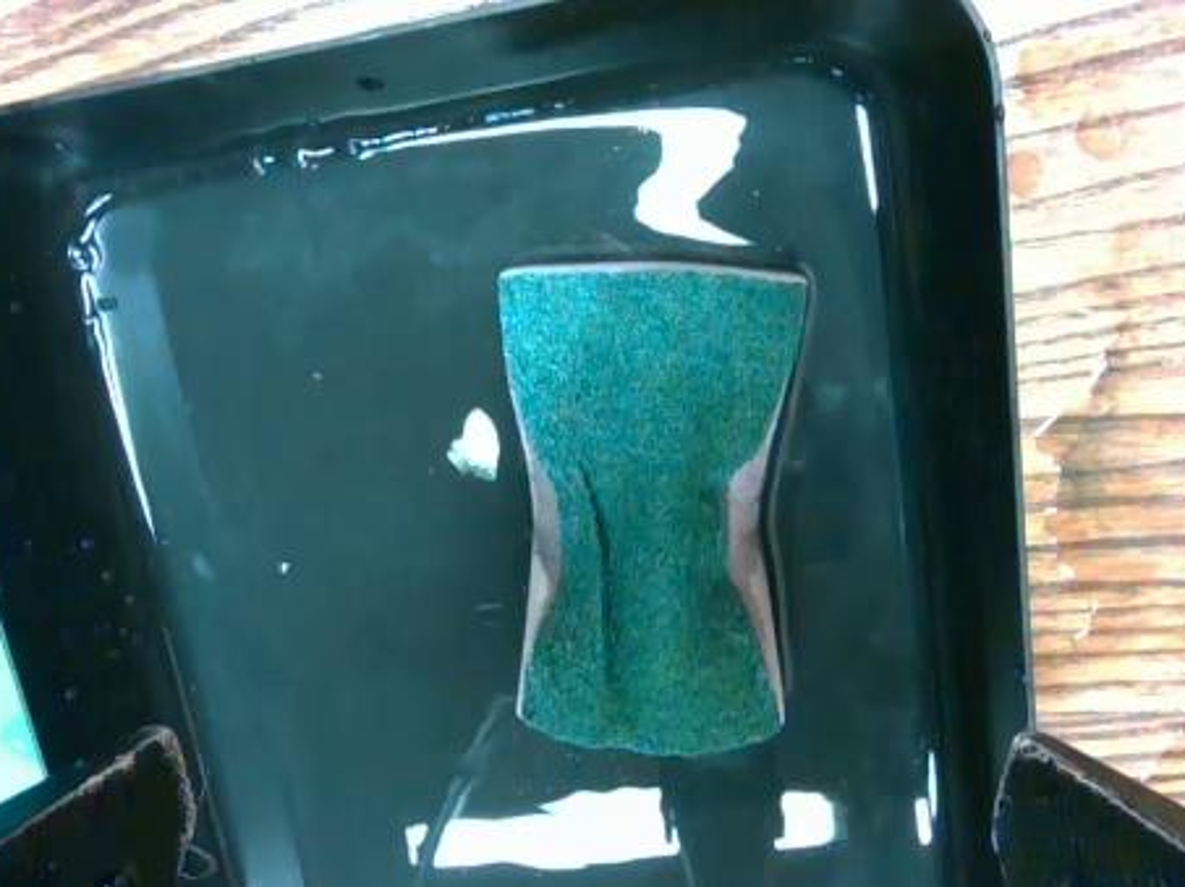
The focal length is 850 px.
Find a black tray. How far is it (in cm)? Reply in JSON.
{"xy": [205, 249], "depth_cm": 18.2}
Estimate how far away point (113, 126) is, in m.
0.159
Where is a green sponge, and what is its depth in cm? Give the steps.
Position in the image: (652, 344)
Edge pixels: (625, 747), (655, 266)
Apparent size = sqrt((655 - 625)^2 + (747 - 266)^2) = 482 px
Actual size: about 9.1 cm
Distance = focal length * actual size / apparent size = 850 * 9.1 / 482 = 16.0 cm
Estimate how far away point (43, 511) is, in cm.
17.1
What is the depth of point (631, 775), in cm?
19.8
